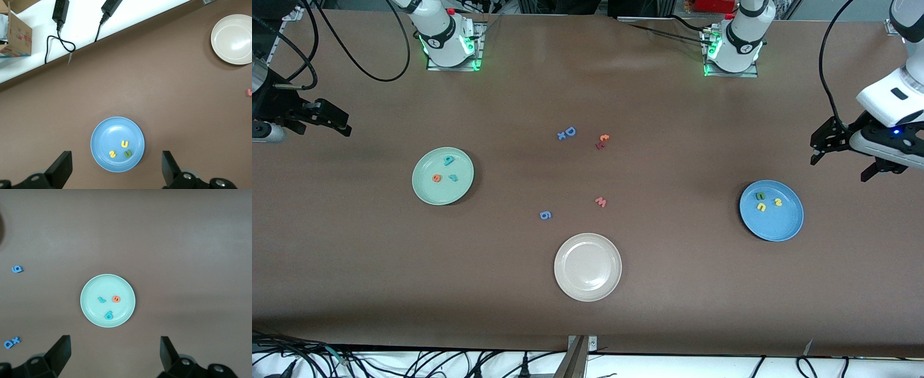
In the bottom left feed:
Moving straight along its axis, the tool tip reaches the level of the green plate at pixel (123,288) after 40.0 cm.
